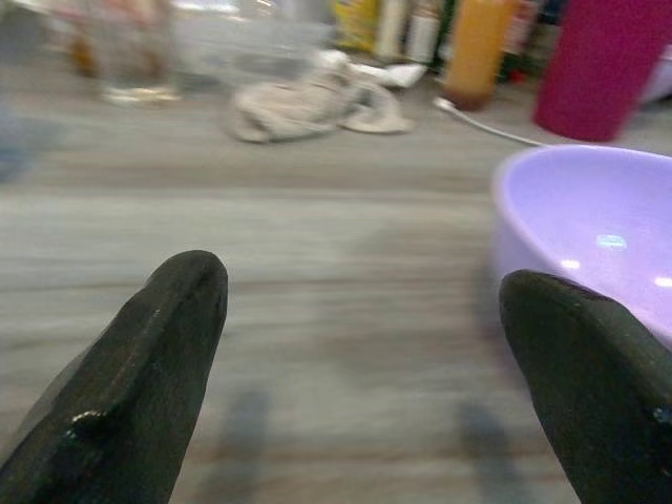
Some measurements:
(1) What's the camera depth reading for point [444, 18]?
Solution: 20.6 inches from the camera.
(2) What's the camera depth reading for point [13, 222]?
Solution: 8.5 inches from the camera.
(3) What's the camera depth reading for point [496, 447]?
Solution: 5.7 inches from the camera.
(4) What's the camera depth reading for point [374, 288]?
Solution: 7.9 inches from the camera.
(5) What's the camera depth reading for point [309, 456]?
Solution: 5.2 inches from the camera.
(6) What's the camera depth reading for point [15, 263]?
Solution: 7.5 inches from the camera.
